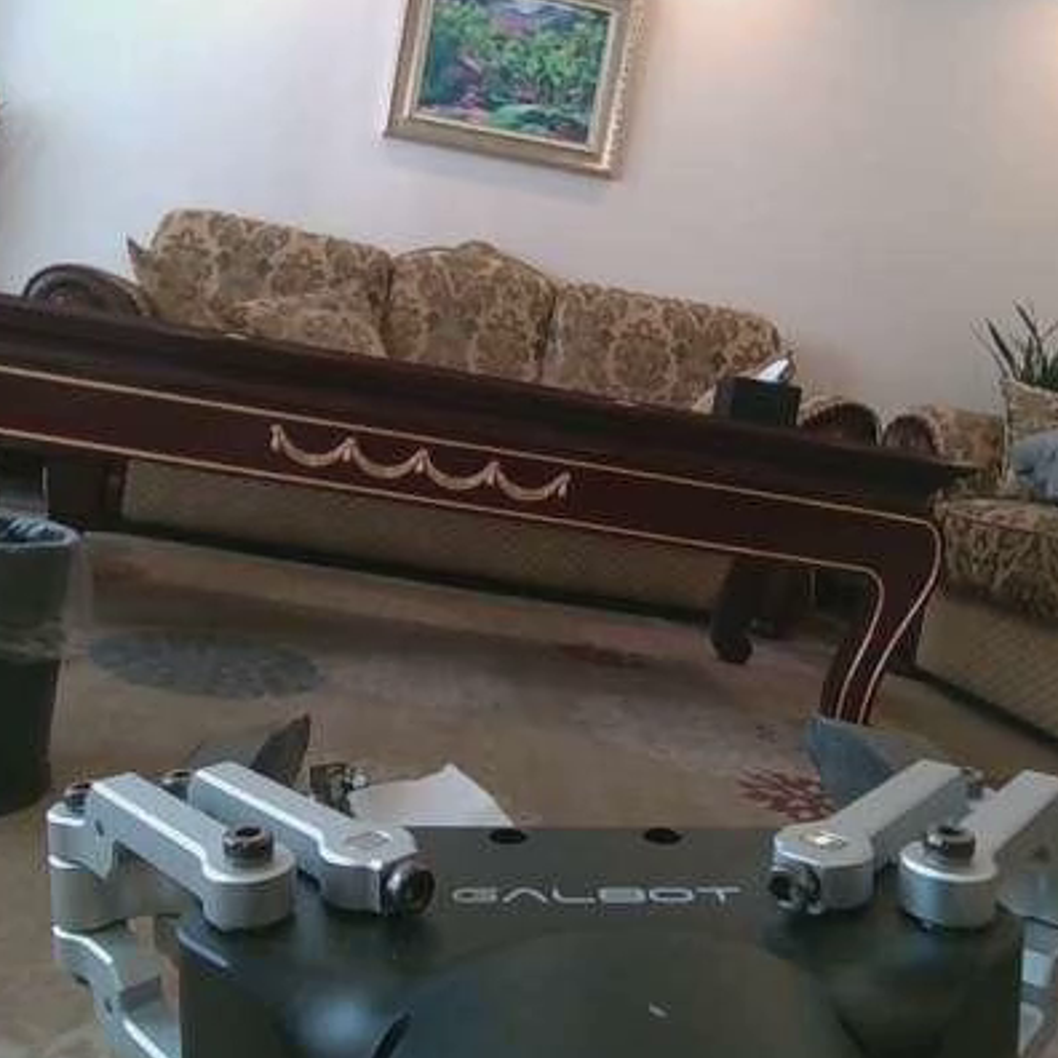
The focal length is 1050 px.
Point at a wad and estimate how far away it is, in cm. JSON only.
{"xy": [428, 794], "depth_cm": 109.4}
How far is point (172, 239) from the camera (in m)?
3.243
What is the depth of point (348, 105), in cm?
355.1
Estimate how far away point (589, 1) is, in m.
3.567
